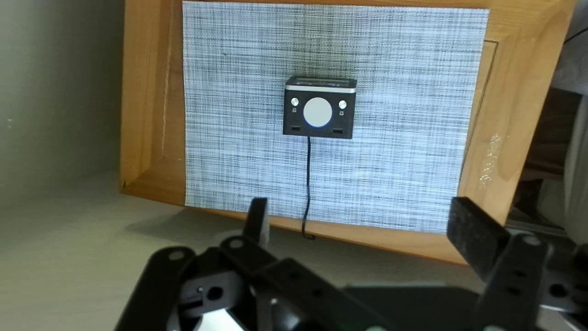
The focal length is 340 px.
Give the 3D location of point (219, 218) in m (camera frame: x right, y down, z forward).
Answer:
(-0.134, 0.090, 0.600)

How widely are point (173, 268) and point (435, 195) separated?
1.611 ft

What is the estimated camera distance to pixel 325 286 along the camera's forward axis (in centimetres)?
8.8

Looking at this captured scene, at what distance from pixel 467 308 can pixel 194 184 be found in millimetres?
545

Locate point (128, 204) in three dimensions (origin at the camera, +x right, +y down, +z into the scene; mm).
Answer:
(-303, 67, 614)

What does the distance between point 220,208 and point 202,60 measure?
0.811ft

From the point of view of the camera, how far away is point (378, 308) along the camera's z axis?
8.6 cm

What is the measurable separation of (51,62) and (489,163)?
2.390ft

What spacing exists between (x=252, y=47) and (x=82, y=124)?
15.02 inches

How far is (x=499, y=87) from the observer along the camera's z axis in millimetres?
472

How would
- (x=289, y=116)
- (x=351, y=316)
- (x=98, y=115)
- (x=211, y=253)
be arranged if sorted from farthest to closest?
(x=98, y=115), (x=289, y=116), (x=211, y=253), (x=351, y=316)

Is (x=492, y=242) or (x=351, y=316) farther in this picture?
(x=492, y=242)

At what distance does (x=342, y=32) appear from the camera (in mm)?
489

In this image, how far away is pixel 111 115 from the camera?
682 millimetres

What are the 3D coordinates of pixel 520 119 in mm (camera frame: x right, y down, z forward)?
(319, -68, 477)

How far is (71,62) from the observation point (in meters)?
0.602

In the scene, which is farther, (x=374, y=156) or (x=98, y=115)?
(x=98, y=115)

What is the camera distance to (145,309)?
0.281 feet

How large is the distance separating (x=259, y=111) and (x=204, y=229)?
0.720 feet

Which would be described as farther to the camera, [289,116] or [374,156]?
[374,156]

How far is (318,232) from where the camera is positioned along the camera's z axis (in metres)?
0.568

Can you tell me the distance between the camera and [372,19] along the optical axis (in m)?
0.479

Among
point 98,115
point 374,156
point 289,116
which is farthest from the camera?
point 98,115
